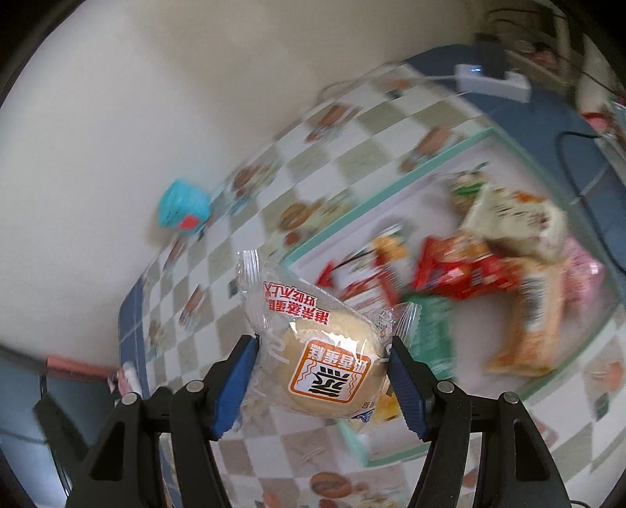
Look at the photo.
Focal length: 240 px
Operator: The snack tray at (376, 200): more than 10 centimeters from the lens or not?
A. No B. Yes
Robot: B. Yes
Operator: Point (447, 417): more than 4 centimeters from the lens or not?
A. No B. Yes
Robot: B. Yes
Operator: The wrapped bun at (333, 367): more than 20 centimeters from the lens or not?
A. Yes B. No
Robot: B. No
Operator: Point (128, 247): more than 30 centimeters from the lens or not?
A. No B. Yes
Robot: B. Yes
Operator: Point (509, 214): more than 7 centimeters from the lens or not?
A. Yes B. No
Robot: A. Yes
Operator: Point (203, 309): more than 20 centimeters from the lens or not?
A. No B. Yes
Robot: B. Yes
